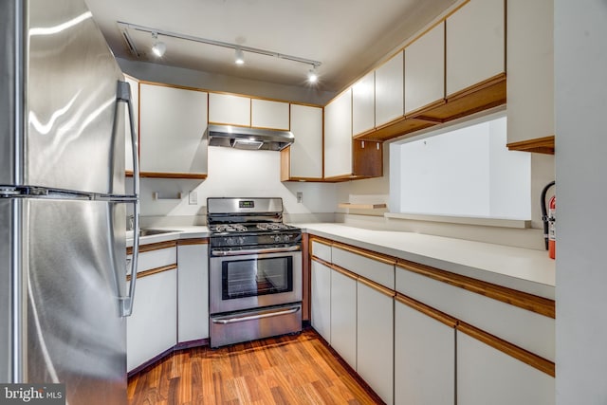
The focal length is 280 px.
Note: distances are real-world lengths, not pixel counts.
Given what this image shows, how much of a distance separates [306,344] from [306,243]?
2.69 ft

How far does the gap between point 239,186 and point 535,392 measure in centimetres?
265

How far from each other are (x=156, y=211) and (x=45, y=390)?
230 centimetres

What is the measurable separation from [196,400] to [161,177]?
74.4 inches

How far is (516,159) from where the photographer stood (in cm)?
306

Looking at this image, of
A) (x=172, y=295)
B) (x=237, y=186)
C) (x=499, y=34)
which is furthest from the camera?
(x=237, y=186)

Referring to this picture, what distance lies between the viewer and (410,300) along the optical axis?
4.45 feet

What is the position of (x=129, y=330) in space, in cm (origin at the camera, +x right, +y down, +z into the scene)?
(-110, 81, 180)

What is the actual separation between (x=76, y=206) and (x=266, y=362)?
1756 mm

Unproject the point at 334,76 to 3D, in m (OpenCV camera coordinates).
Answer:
(0.32, -1.32, 2.98)

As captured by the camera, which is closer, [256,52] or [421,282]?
[421,282]

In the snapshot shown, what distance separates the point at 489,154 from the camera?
330cm

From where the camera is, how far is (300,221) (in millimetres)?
3248

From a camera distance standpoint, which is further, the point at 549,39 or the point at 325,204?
the point at 325,204

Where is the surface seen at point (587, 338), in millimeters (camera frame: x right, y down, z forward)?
(659, 314, 661)

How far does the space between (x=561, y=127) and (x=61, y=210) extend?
123 centimetres

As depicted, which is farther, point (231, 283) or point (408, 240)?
point (231, 283)

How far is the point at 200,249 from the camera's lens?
2.25m

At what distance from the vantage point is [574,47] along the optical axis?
685 mm

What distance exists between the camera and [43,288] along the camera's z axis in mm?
580

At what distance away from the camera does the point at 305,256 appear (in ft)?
8.32

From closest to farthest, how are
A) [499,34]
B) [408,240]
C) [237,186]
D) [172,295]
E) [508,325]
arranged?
[508,325] → [499,34] → [408,240] → [172,295] → [237,186]

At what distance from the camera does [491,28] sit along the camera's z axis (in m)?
1.29
